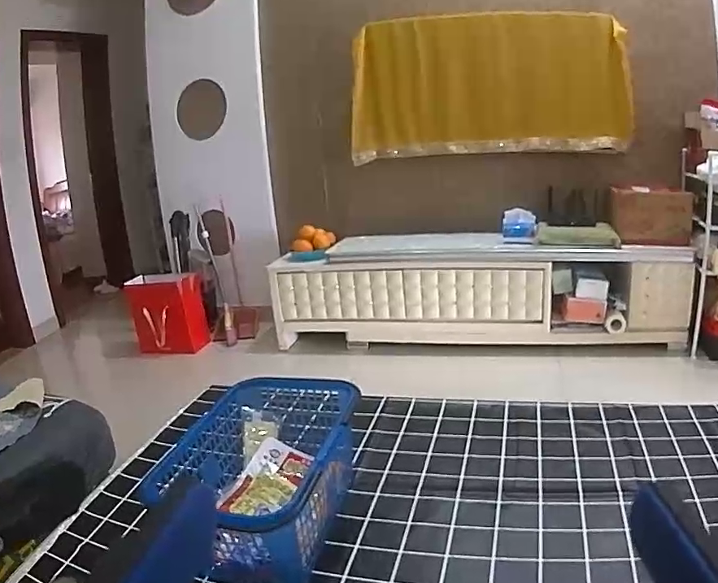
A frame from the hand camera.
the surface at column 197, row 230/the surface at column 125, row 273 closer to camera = the surface at column 197, row 230
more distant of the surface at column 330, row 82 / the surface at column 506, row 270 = the surface at column 330, row 82
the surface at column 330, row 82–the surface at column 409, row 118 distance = 0.4 m
